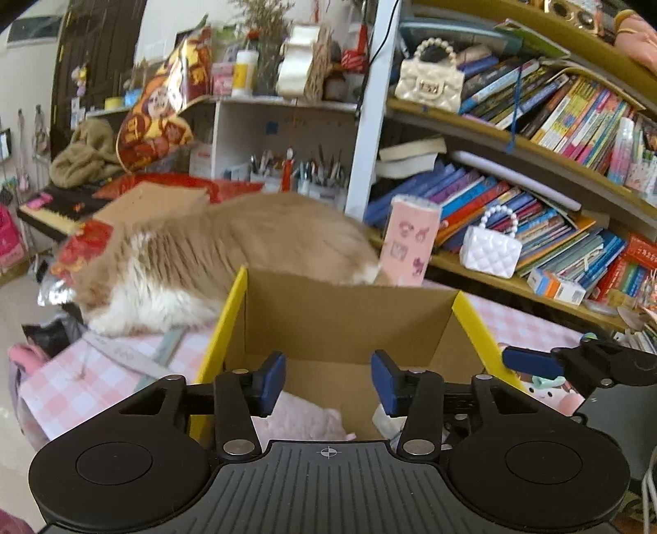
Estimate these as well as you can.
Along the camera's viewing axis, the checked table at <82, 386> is 9.5 in out.
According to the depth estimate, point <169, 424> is 2.5 in from the camera.
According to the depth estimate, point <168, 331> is 13.6 in from the camera.
